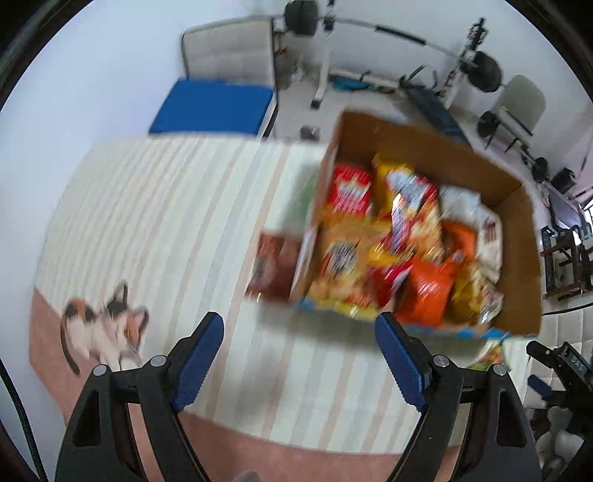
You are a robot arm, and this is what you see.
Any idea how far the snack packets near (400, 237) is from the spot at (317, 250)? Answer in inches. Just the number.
4.2

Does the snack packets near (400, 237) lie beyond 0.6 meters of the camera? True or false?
false

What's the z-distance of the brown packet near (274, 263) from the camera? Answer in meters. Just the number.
0.305

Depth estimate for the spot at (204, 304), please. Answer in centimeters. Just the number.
28.8

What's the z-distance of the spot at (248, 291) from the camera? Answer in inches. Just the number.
11.6

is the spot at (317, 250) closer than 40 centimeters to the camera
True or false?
true

